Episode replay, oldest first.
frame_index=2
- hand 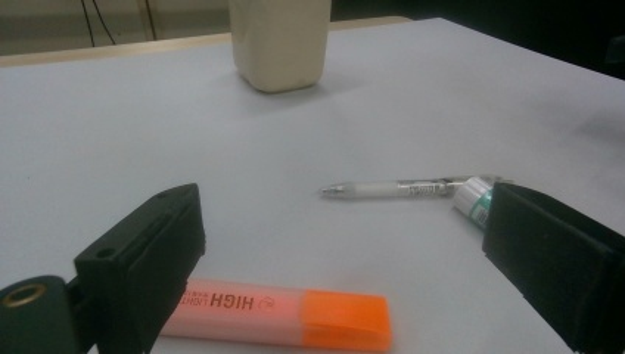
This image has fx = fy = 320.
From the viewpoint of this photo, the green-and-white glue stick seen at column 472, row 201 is 0.21 m away.
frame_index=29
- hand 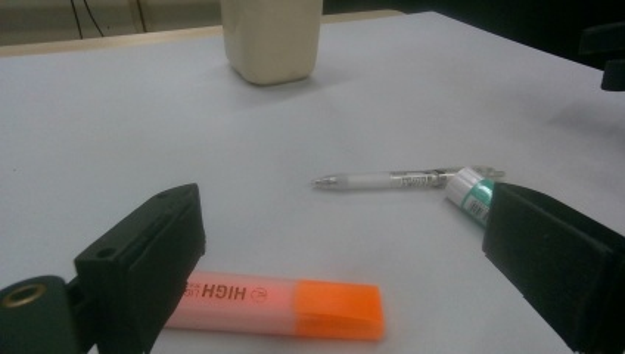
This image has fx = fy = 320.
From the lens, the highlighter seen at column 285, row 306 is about 0.14 m away.
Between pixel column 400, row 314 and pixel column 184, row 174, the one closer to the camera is pixel column 400, row 314.
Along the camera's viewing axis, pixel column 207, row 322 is 0.14 m out.
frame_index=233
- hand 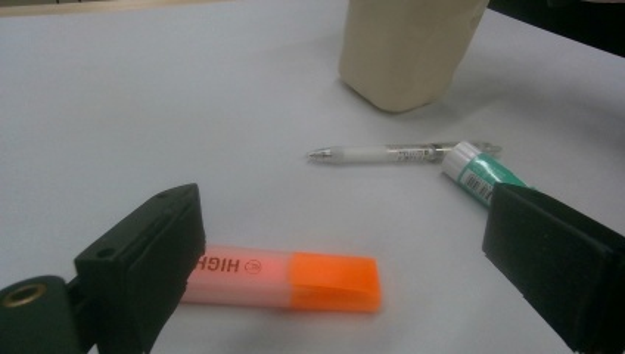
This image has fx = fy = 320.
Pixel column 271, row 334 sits 0.14 m from the camera.
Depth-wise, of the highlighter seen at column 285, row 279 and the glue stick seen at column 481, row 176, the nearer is the highlighter.
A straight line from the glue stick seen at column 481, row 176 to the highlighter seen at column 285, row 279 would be 0.14 m long.
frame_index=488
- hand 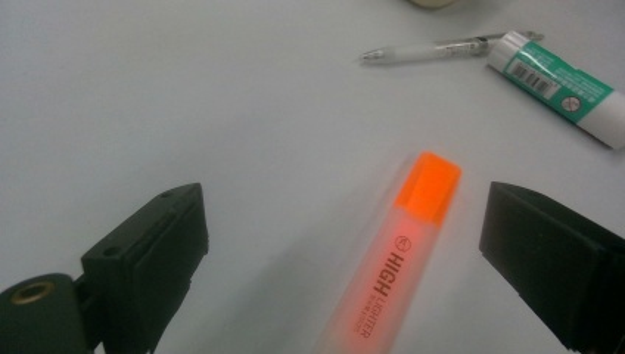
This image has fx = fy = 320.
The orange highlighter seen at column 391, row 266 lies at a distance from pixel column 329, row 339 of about 0.04 m.
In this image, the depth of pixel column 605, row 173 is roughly 0.19 m.
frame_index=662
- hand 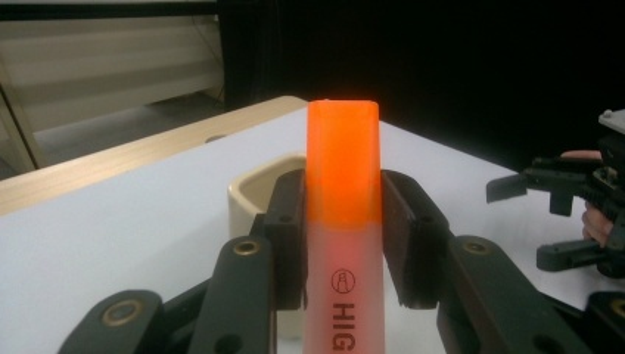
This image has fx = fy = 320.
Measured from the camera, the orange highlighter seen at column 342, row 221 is 0.09 m away.
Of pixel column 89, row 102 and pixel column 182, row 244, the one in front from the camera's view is pixel column 182, row 244.
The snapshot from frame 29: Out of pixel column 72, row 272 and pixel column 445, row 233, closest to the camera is pixel column 72, row 272.
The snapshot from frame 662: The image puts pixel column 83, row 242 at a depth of 0.29 m.
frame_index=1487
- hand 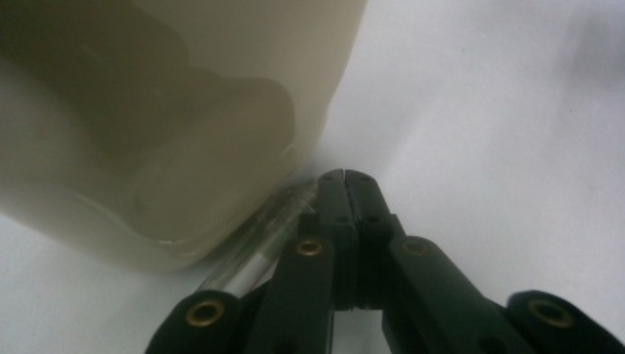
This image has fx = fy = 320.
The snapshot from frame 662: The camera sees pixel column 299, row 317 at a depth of 0.21 m.
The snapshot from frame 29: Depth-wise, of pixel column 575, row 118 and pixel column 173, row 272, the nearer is pixel column 173, row 272.
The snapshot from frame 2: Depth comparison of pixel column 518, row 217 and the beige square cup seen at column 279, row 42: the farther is the beige square cup seen at column 279, row 42.
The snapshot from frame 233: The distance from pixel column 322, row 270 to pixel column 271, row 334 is 0.03 m.
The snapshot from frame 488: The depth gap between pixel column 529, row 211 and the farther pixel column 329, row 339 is 0.06 m.
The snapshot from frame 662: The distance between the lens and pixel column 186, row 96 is 2.22 m.
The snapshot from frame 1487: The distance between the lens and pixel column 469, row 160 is 0.14 m.
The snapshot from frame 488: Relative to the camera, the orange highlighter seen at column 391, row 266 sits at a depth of 0.15 m.
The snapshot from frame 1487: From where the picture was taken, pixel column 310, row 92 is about 0.14 m away.
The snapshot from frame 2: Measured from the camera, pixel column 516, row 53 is 0.51 m away.
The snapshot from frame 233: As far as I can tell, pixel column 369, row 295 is 0.14 m from the camera.
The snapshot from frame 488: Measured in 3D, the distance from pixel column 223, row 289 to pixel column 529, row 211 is 0.12 m.
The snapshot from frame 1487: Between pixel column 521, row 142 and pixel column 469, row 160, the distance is 0.03 m.
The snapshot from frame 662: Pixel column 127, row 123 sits 1.82 m from the camera.
